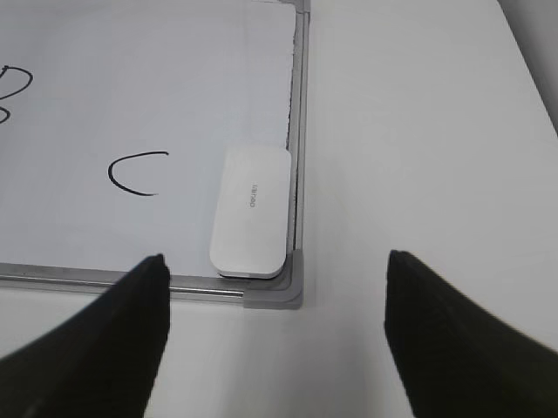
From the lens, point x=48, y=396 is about 6.0 cm away.
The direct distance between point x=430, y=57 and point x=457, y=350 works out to 52.2 cm.
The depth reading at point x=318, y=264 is 36.9 cm.
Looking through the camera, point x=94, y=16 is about 56.2 cm away.
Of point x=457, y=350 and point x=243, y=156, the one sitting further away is point x=243, y=156.
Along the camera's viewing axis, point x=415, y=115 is 47.7 cm out.
